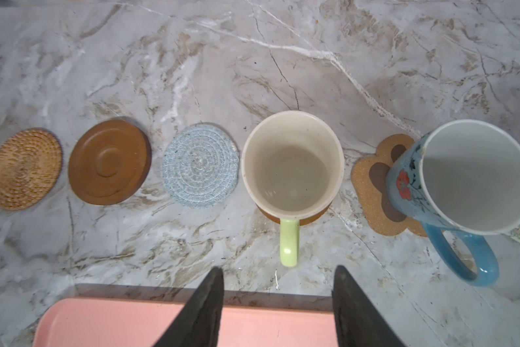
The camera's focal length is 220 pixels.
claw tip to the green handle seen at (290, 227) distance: 8.0 cm.
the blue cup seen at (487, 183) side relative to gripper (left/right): Right.
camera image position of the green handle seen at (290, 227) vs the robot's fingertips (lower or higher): Higher.
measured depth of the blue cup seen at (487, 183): 19.3 cm.
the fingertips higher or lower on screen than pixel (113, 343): Higher.
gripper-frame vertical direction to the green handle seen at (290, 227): Down.
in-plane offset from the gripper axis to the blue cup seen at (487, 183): Right 18.5 cm / down 2.2 cm.
